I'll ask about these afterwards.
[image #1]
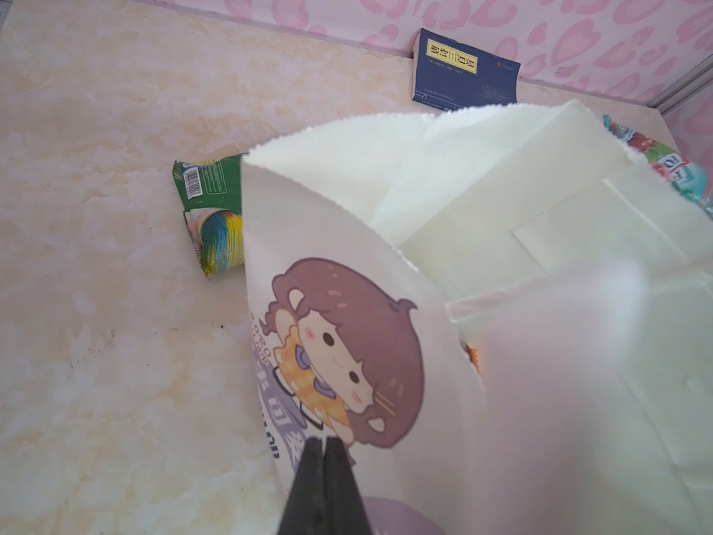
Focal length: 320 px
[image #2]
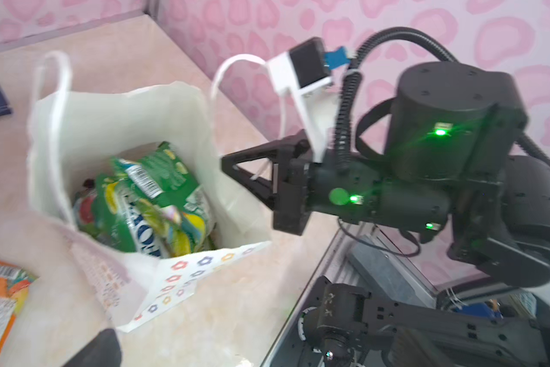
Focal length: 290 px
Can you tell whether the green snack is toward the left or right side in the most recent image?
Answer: left
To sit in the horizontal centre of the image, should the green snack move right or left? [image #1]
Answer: right
